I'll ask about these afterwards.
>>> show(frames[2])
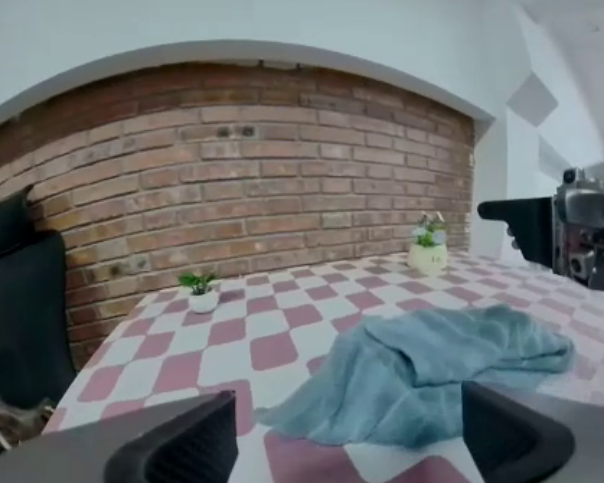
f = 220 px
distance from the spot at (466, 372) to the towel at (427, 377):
4.7cm
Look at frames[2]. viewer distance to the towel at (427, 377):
15.7cm
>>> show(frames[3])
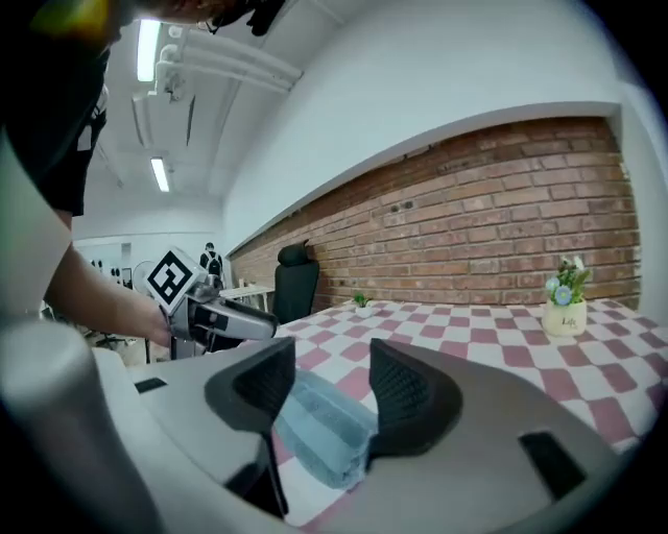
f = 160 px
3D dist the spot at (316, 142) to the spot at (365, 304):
101.1cm
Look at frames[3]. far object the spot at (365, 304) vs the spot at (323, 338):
the spot at (365, 304)
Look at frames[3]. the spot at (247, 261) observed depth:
249.3cm
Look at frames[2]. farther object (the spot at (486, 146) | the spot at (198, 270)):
the spot at (486, 146)
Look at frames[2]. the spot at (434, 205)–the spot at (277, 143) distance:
71.1cm
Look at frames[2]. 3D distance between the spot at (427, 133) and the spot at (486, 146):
36.8cm
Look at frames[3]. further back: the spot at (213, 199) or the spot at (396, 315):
the spot at (213, 199)
